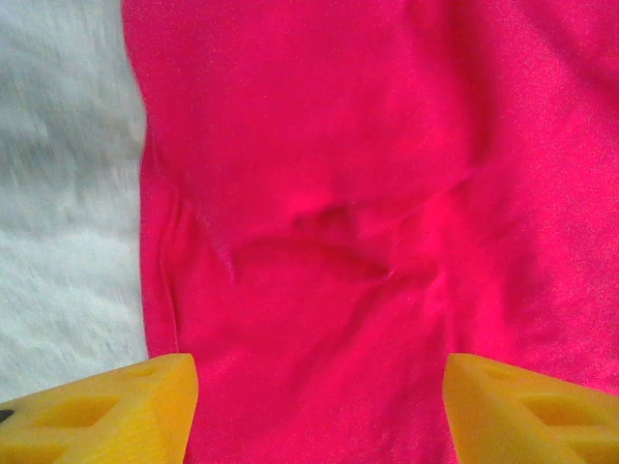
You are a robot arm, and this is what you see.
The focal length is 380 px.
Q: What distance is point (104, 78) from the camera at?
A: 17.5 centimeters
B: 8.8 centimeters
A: A
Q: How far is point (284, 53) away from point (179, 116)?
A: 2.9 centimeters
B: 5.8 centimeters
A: B
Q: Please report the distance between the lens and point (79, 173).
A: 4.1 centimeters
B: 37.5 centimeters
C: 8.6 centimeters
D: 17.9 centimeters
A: D
